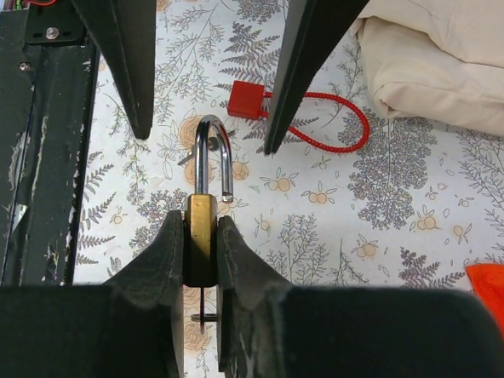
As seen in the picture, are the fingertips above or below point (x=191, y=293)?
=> above
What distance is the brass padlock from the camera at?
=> roughly 124mm
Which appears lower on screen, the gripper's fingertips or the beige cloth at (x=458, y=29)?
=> the gripper's fingertips
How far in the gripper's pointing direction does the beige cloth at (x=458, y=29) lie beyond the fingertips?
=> roughly 232mm
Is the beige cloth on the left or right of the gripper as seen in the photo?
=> right
